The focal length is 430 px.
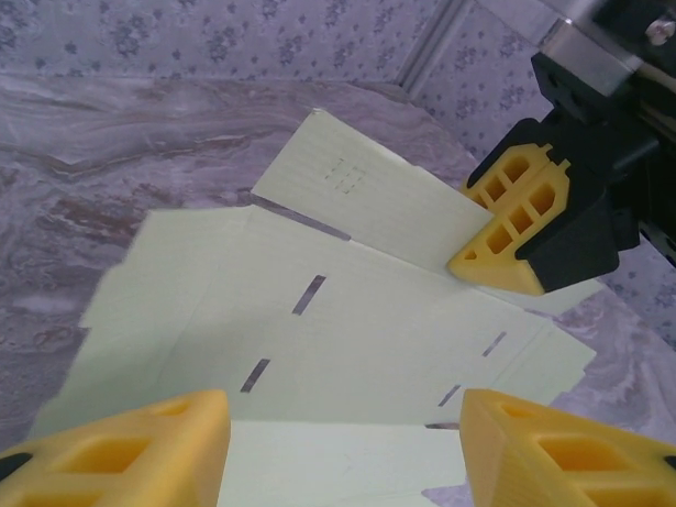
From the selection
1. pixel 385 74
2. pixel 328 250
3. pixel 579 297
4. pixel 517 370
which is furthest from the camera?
pixel 385 74

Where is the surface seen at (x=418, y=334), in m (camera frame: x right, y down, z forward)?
(0.041, 0.041, 0.220)

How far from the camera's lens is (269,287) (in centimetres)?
15.8

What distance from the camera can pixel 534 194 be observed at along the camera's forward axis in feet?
0.550

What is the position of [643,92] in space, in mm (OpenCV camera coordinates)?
(106, -56, 148)

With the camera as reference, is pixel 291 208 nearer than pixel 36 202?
Yes

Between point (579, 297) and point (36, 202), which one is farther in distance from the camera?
point (36, 202)

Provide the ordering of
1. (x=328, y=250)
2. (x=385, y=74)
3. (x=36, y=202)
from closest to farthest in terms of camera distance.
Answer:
(x=328, y=250) < (x=36, y=202) < (x=385, y=74)

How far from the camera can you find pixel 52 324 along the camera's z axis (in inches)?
10.80

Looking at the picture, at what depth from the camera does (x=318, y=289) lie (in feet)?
0.563

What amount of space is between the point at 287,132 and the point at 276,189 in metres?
0.431

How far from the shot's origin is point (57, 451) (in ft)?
0.213

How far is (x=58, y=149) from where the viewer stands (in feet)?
1.205

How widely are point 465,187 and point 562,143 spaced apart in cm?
4.4

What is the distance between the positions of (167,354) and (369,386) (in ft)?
0.384

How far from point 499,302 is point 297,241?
134mm

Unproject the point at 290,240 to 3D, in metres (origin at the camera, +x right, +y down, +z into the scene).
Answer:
(-0.016, -0.005, 0.151)

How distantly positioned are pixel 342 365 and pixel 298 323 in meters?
0.043

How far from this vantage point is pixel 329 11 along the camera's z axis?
0.615 metres

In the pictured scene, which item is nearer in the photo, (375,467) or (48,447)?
(48,447)

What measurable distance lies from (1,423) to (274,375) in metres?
0.164

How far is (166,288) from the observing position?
12.9 centimetres

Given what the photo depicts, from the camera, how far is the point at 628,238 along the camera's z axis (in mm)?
179
